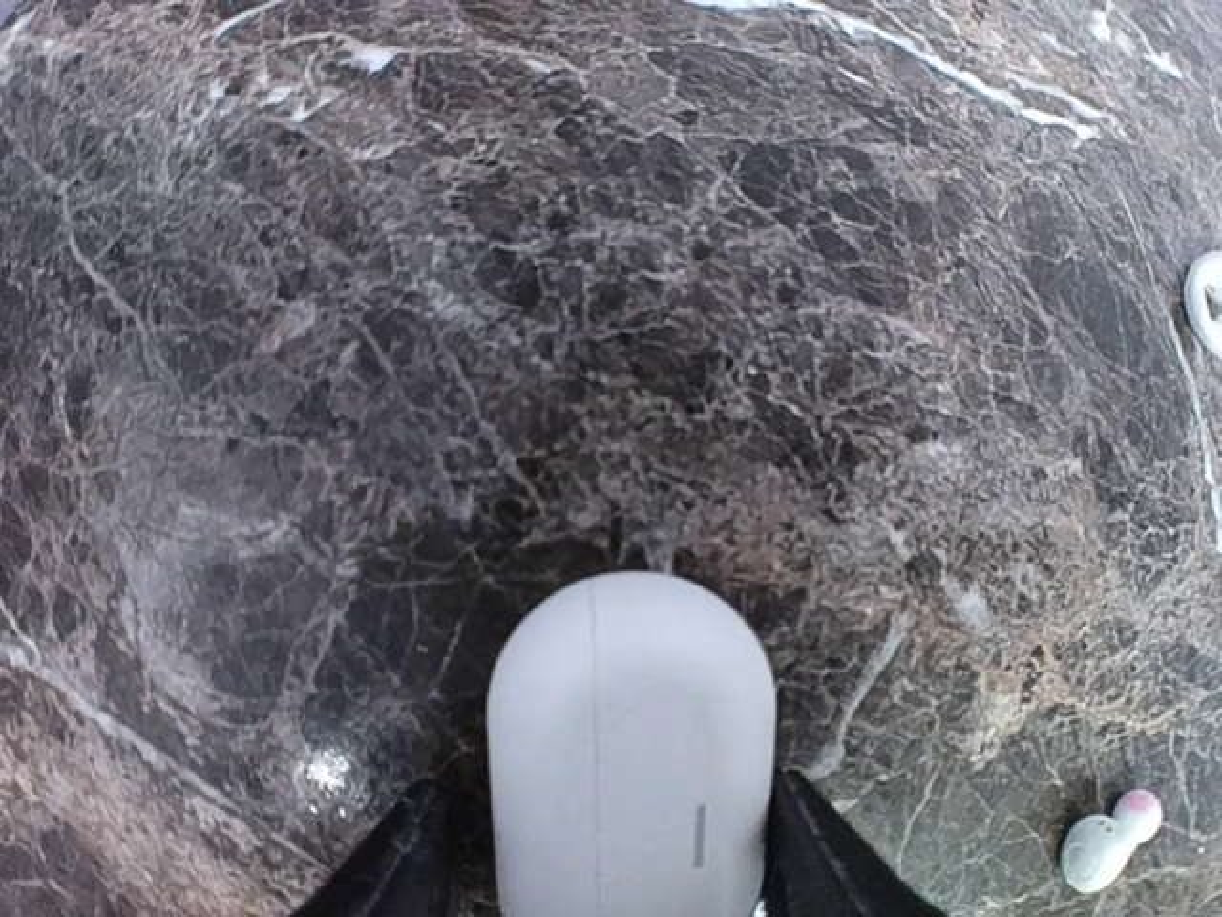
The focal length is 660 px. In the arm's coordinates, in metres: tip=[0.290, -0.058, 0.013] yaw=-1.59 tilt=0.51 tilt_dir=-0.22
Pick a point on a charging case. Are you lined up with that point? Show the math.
Charging case: pixel (634, 692)
Going straight down, the gripper lands at: (611, 808)
Offset right in the picture ~ 0.002 m
Offset up in the picture ~ 0.024 m
Picture right, in the arm's axes = (cos(yaw), sin(yaw)) = (cos(-1.59), sin(-1.59)) = (-0.019, -1.000)
Picture up, in the arm's axes = (-sin(yaw), cos(yaw)) = (1.000, -0.019)
Move = offset right * picture right + offset up * picture up = 0.002 * (-0.019, -1.000) + 0.024 * (1.000, -0.019) = (0.024, -0.002) m
Target = tip + move = (0.290, -0.058) + (0.024, -0.002) = (0.314, -0.060) m
Length of the move = sqrt(0.024**2 + (-0.002)**2) = 0.024 m
Lined up (within 0.02 m)? 0.024 >= 0.02, so no
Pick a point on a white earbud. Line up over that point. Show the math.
White earbud: pixel (1096, 851)
Going straight down, the gripper lands at: (611, 808)
Offset right in the picture ~ 0.102 m
Offset up in the picture ~ -0.029 m
Picture right, in the arm's axes = (cos(yaw), sin(yaw)) = (cos(-1.59), sin(-1.59)) = (-0.019, -1.000)
Picture up, in the arm's axes = (-sin(yaw), cos(yaw)) = (1.000, -0.019)
Move = offset right * picture right + offset up * picture up = 0.102 * (-0.019, -1.000) + (-0.029) * (1.000, -0.019) = (-0.031, -0.101) m
Target = tip + move = (0.290, -0.058) + (-0.031, -0.101) = (0.259, -0.159) m
Length of the move = sqrt((-0.031)**2 + (-0.101)**2) = 0.106 m
Lined up to begin with (within 0.02 m)? 0.106 >= 0.02, so no
